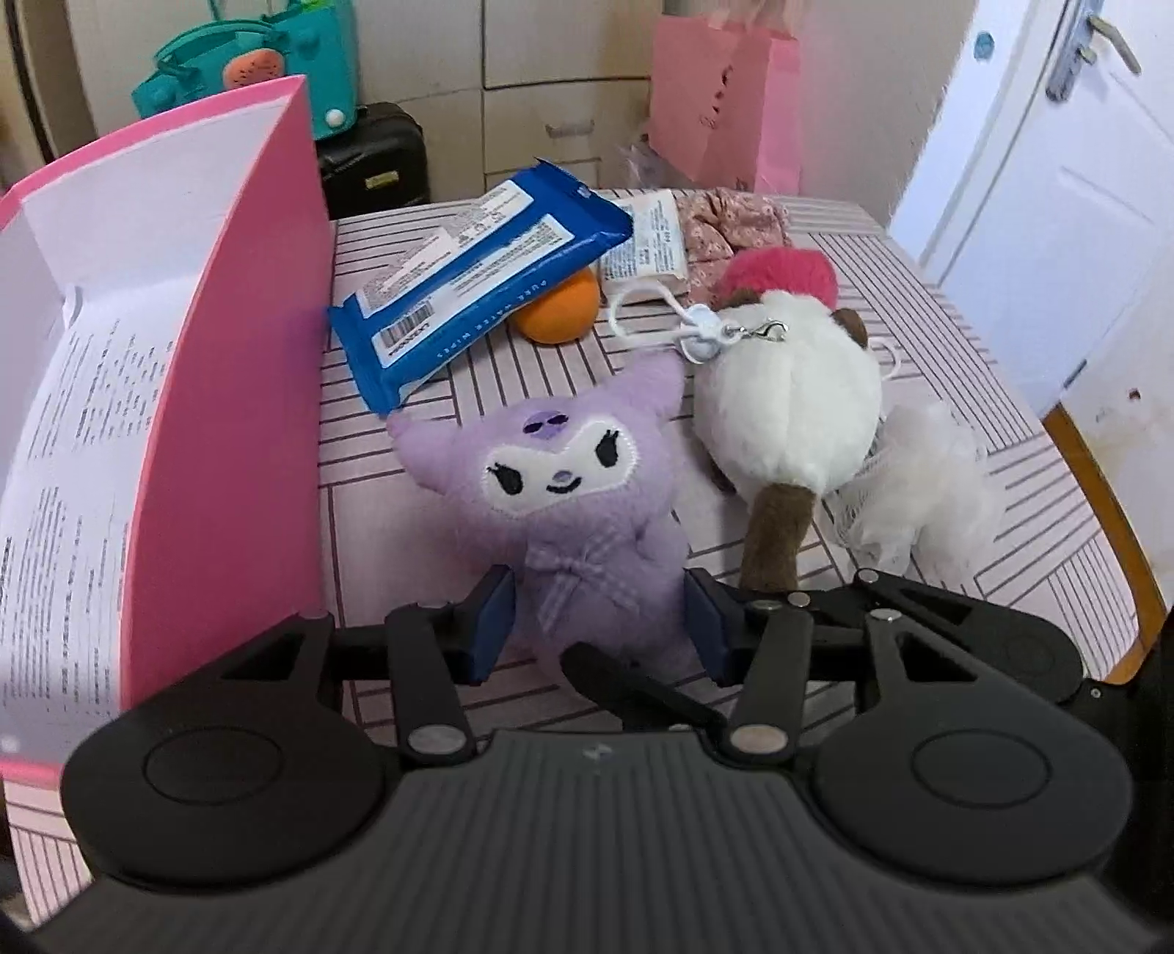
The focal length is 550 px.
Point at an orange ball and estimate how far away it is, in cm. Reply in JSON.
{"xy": [564, 312], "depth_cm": 23.1}
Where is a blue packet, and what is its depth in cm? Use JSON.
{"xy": [540, 227], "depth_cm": 21.5}
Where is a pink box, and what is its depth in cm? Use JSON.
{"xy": [165, 260], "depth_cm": 23.8}
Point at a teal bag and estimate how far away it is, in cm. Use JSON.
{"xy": [307, 37], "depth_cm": 47.9}
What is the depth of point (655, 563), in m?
0.157
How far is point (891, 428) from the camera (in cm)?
20.4
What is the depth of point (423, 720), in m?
0.065
